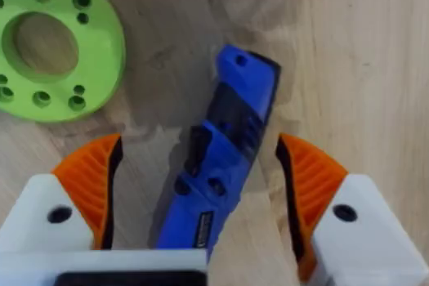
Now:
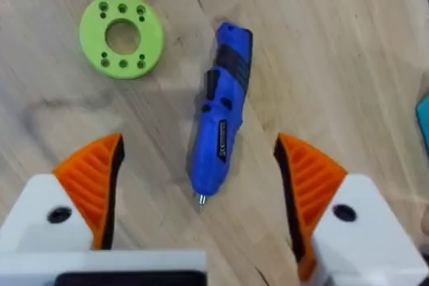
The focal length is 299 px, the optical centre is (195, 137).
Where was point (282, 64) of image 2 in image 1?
[325, 114]
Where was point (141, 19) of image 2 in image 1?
[82, 18]
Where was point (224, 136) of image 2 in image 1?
[203, 236]
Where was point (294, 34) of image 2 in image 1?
[359, 69]
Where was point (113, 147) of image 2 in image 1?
on the gripper
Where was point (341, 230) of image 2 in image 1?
on the gripper
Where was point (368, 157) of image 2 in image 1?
hidden
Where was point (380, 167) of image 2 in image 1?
hidden
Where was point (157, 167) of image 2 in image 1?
hidden
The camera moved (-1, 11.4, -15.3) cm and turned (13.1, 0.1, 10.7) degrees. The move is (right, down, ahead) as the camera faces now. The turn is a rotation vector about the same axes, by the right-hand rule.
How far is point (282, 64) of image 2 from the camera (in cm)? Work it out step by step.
In image 1: (325, 114)
Lens distortion: small
Without the rotation = (325, 114) rotated by (-13.1, -0.1, -10.7) degrees = (324, 158)
Shift in y = 158 − 64 = 94 px
Pixels from centre = 158 − 137 = 21 px
Depth = (focal length × move down − pixels from centre × move ahead) / shift = (299 × 11.4 − 21 × (-15.3)) / 94 = (3408.6 − (-321.3)) / 94 = 3729.9 / 94 = 39.7 cm
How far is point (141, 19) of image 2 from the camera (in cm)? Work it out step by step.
In image 1: (82, 18)
Lens distortion: small
Without the rotation = (82, 18) rotated by (-13.1, -0.1, -10.7) degrees = (74, 113)
Shift in y = 113 − 19 = 94 px
Pixels from centre = 113 − 137 = -24 px
Depth = (focal length × move down − pixels from centre × move ahead) / shift = (299 × 11.4 − (-24) × (-15.3)) / 94 = (3408.6 − 367.2) / 94 = 3041.4 / 94 = 32.4 cm
